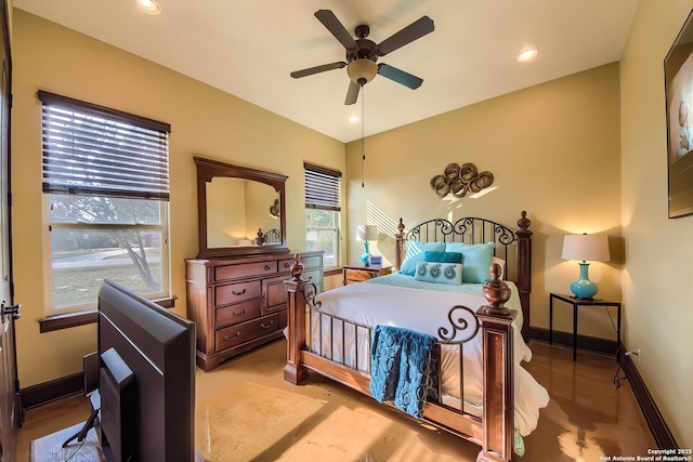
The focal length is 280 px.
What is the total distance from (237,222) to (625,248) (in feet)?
13.2

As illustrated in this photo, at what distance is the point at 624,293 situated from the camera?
2.74 m

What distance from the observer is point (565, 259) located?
2.82 metres

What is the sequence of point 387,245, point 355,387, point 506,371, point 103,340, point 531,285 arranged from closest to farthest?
1. point 103,340
2. point 506,371
3. point 355,387
4. point 531,285
5. point 387,245

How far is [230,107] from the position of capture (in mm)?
3273

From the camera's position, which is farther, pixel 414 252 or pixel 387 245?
pixel 387 245

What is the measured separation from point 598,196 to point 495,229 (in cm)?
101

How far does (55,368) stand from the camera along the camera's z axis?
2160 millimetres

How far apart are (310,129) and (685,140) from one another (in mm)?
3865

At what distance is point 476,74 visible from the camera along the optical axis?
9.61 ft

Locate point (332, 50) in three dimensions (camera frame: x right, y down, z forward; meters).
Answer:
(-0.12, -1.63, 2.54)

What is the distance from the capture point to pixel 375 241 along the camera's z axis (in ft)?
15.2

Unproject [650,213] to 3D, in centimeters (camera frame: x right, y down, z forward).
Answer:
(218, -12, 202)

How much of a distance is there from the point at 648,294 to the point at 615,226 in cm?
107

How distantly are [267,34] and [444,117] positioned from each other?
8.34 feet

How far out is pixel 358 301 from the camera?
2211 mm

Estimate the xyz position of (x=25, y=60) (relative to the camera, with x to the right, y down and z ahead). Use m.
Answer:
(-2.33, -1.24, 2.04)

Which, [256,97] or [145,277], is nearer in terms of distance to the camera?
[145,277]

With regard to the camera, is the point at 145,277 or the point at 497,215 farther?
the point at 497,215

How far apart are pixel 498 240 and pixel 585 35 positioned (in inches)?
82.4

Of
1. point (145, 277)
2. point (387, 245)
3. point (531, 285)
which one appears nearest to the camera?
point (145, 277)

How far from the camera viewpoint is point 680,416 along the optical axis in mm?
1479

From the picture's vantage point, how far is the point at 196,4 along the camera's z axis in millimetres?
2031
